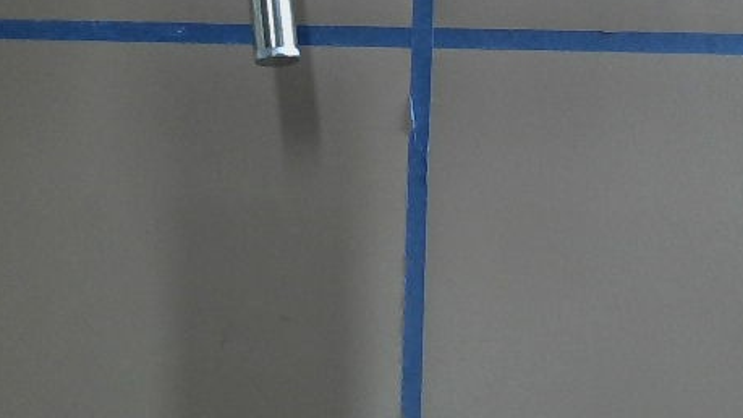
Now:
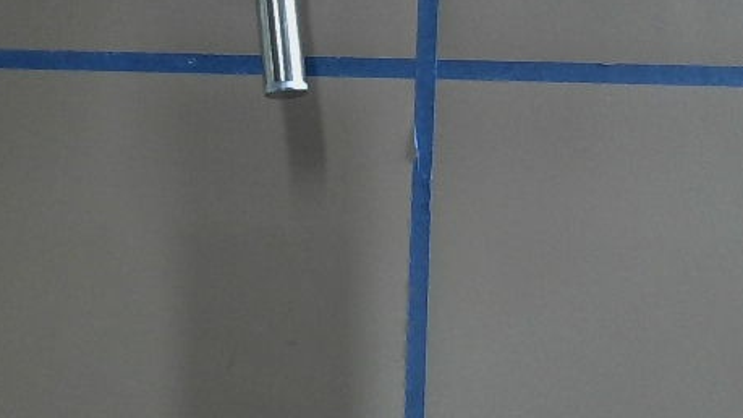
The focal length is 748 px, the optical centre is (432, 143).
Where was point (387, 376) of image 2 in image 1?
[384, 352]
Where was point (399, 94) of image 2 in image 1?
[394, 64]
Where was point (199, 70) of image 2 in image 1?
[189, 39]
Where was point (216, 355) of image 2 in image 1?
[208, 332]
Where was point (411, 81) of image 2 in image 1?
[408, 51]
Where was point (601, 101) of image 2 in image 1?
[603, 70]
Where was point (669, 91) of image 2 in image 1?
[673, 60]
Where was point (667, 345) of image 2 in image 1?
[670, 320]
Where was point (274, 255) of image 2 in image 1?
[267, 229]
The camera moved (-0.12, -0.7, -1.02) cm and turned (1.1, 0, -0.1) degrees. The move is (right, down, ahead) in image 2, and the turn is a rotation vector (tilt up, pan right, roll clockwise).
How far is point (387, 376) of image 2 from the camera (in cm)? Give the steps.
Match in image 1: (384, 352)
Lens distortion: small
Corrected for the turn = (384, 352) rotated by (-1.1, 0, 0.1) degrees = (383, 367)
Parallax in y = 367 - 376 = -9 px, too small to triangulate
Depth ≈ 37.3 cm
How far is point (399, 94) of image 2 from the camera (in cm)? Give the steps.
Match in image 1: (394, 64)
Lens distortion: small
Corrected for the turn = (394, 64) rotated by (-1.1, 0, 0.1) degrees = (394, 78)
Parallax in y = 78 - 94 = -16 px
Pixels from centre = 78 - 143 = -65 px
Depth = (focal length * move down - pixels from centre * move ahead) / parallax = (748 * (-0.7) - (-65) * (-1.02)) / (-16) = (-523.6 - 66.3) / (-16) = -589.9 / (-16) = 36.9 cm
